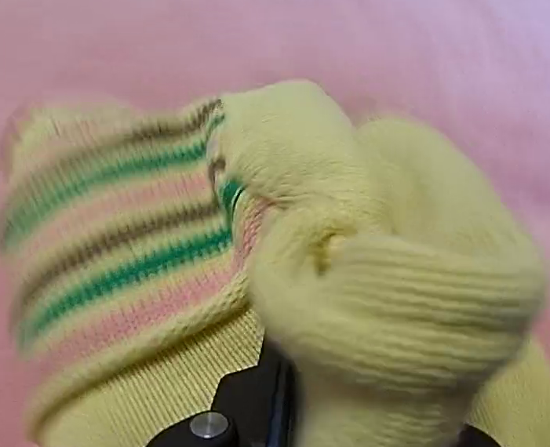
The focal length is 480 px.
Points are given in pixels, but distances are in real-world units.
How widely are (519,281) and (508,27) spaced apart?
0.287 meters

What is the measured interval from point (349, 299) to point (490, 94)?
0.730 ft

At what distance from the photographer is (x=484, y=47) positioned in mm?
271

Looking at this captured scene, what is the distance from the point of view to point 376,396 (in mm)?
67

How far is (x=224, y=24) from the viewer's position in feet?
1.055

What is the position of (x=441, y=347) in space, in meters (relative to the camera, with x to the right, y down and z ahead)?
(0.023, 0.018, 0.064)

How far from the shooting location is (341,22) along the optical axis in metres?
0.305

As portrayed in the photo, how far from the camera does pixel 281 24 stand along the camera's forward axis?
1.024ft

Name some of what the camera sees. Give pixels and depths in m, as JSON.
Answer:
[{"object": "pink bedspread", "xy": [476, 12], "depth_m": 0.298}]

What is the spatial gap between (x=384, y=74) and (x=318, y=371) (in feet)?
0.750

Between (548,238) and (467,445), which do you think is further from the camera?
(548,238)

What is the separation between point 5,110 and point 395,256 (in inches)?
12.83

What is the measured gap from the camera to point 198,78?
28.4cm

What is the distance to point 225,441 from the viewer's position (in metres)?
0.076

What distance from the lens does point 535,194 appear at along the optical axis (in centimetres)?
20.2

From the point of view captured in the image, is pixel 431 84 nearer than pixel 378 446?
No

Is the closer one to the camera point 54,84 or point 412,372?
point 412,372

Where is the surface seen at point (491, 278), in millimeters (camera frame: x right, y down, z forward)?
(31, 8, 64)
